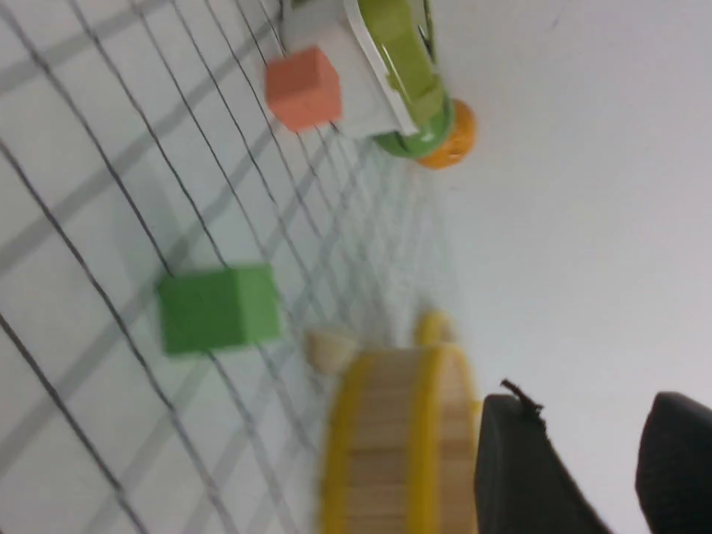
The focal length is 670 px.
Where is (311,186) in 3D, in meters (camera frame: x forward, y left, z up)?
(0.443, 0.029, 0.053)

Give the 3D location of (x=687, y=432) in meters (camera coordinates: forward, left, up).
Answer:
(0.106, -0.051, -0.026)

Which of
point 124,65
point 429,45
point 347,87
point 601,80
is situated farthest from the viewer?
point 601,80

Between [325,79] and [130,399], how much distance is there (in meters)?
0.246

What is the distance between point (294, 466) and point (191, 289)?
0.437ft

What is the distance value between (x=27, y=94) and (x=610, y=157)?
2.231 feet

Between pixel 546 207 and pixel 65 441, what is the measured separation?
0.698 m

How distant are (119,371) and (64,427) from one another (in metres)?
0.031

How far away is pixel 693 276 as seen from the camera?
2.637 feet

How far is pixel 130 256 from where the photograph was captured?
24.5 centimetres

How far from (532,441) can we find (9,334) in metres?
0.151

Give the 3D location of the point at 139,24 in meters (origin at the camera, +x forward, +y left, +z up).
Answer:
(0.293, 0.095, 0.107)

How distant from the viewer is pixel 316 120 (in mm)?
412

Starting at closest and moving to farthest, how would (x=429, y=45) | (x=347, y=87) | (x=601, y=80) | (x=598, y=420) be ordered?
(x=347, y=87), (x=429, y=45), (x=601, y=80), (x=598, y=420)

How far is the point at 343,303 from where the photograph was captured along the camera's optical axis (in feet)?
1.501

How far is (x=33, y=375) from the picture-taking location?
190 millimetres

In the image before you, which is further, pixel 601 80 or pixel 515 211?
pixel 515 211

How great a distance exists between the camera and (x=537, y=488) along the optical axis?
0.084 m

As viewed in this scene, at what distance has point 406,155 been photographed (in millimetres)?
609

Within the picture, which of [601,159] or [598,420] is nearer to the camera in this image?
[601,159]

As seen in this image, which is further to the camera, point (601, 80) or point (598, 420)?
point (598, 420)

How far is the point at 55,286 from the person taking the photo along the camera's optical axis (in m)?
0.206

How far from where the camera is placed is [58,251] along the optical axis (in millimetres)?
210
